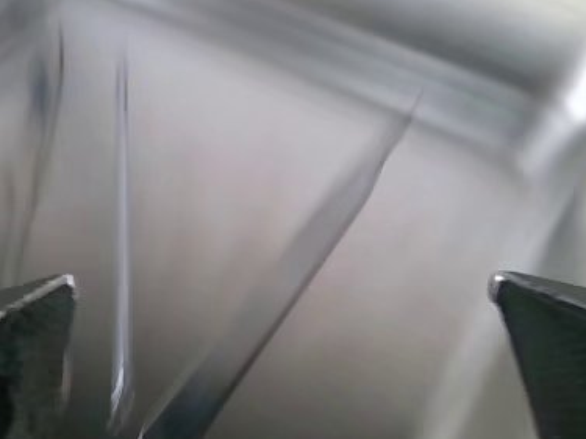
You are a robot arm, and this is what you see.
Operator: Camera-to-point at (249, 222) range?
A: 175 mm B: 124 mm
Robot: A
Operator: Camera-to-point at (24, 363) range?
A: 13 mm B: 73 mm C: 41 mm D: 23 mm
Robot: B
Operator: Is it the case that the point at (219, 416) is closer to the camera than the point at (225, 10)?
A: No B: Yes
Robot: B
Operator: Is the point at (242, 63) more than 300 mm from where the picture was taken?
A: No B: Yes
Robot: A
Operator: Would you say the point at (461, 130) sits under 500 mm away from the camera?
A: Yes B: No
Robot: A
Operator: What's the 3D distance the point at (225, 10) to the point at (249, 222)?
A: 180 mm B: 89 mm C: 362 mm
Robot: B
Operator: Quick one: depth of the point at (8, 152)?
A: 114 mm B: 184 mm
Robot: B
